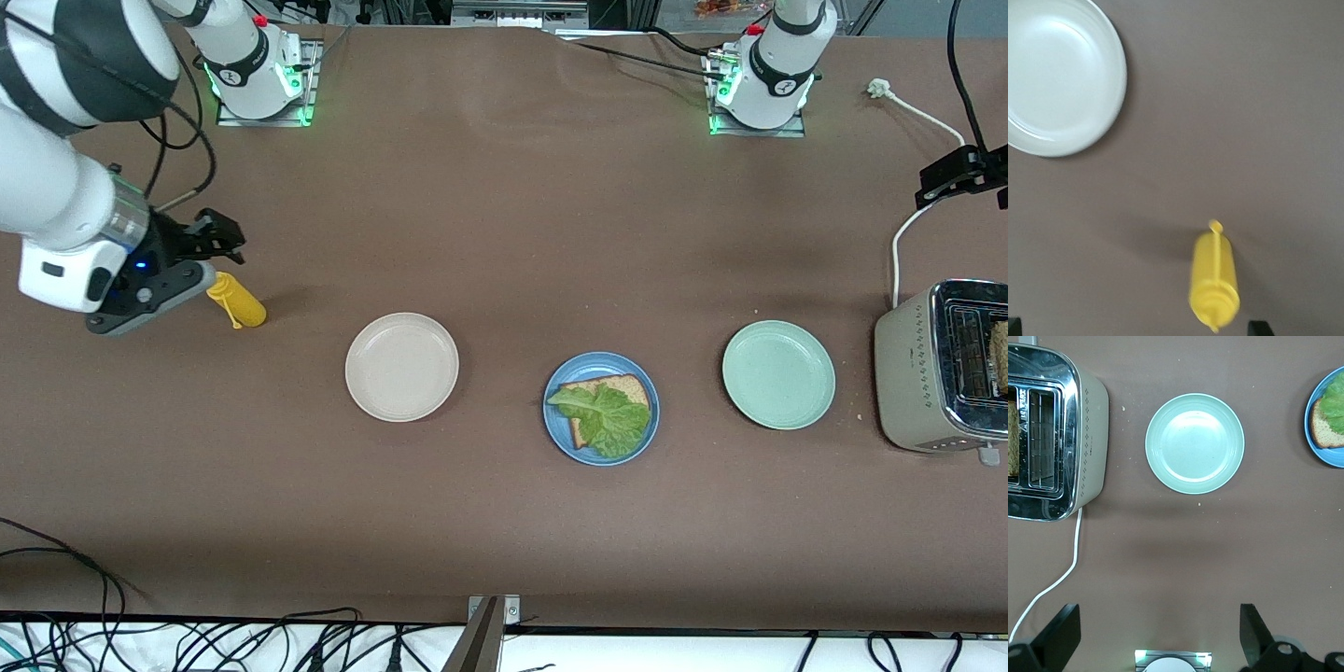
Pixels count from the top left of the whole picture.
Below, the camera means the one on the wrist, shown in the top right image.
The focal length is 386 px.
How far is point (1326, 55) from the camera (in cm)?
43.7
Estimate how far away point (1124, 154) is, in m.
0.490
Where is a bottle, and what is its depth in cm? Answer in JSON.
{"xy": [1213, 281], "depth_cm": 37.5}
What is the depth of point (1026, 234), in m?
0.532
